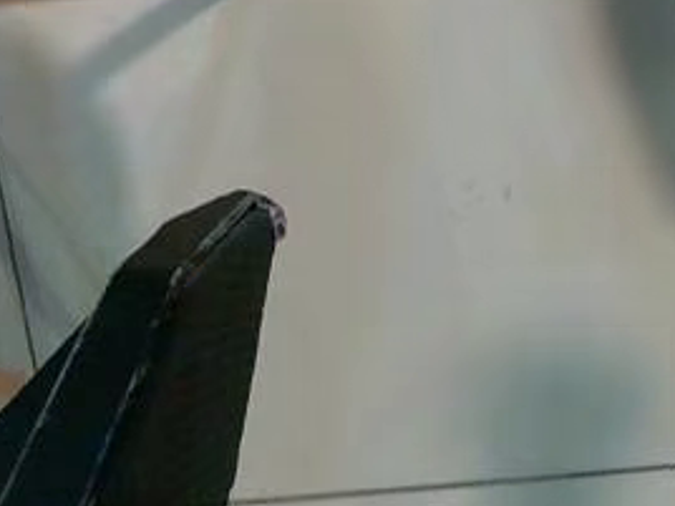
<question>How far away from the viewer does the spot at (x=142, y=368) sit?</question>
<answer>around 8.2 cm</answer>
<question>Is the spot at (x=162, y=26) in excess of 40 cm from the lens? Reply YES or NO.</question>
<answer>YES</answer>
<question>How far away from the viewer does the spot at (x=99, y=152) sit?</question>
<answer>around 89.4 cm</answer>
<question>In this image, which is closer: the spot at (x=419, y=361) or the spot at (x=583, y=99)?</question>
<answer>the spot at (x=583, y=99)</answer>
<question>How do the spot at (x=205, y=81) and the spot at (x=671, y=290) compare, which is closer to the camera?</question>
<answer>the spot at (x=671, y=290)</answer>
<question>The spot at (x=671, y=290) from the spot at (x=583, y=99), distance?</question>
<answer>around 14.3 cm</answer>
